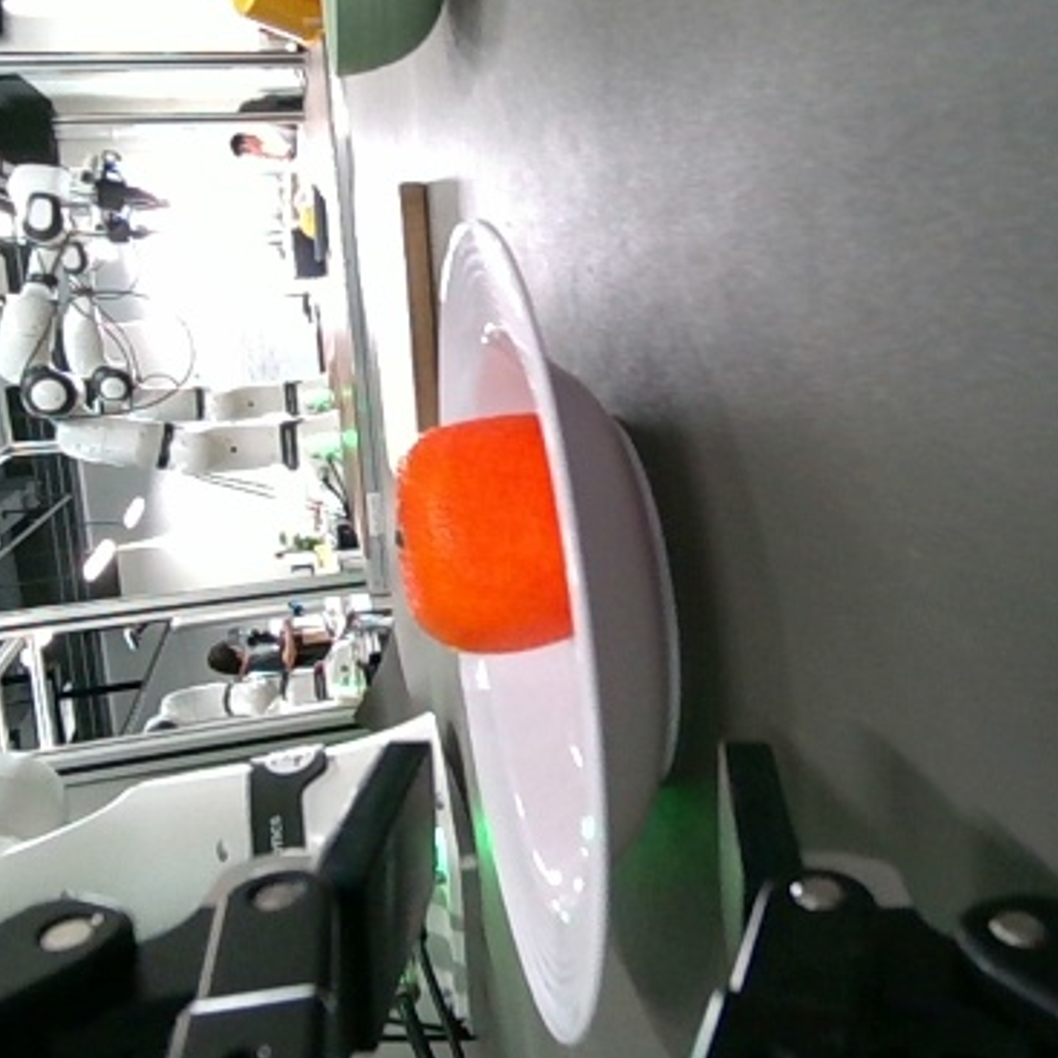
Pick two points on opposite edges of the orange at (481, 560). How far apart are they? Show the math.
True span ≈ 6.1 cm
Edge pixels: (462, 422), (495, 653)
Span in the image = √((495 - 462)² + (653 - 422)²) = 233 px
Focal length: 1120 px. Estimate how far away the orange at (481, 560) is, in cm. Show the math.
Depth = focal length · true span / span in the image = 1120 · 6.1 / 233 = 29.3 cm
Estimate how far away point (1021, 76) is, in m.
0.129
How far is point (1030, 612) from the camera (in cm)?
13.6
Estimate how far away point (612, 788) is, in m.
0.215
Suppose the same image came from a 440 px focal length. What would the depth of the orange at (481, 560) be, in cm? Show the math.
Depth = focal length · true span / span in the image = 440 · 6.1 / 233 = 11.5 cm
